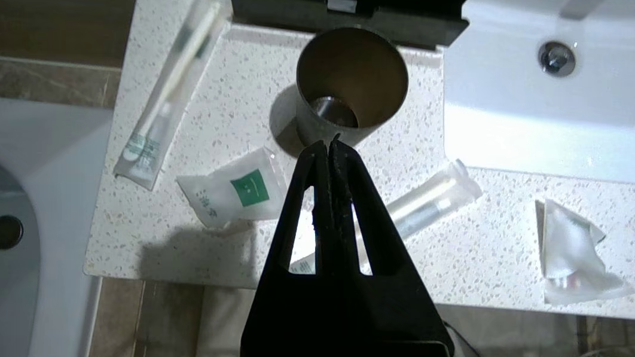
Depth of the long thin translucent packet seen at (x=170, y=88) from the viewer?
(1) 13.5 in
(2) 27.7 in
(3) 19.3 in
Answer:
1
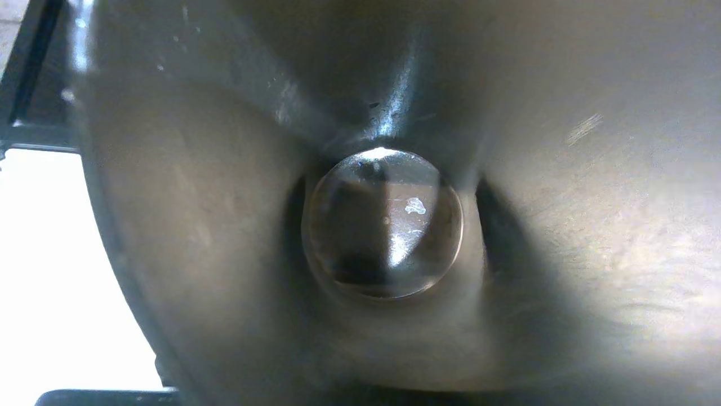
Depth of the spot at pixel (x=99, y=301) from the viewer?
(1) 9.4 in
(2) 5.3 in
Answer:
2
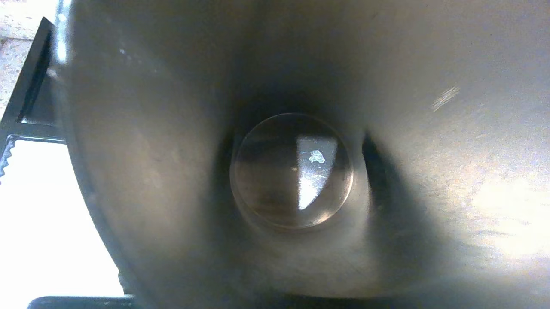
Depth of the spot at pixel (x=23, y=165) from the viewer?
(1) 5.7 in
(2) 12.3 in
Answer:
1
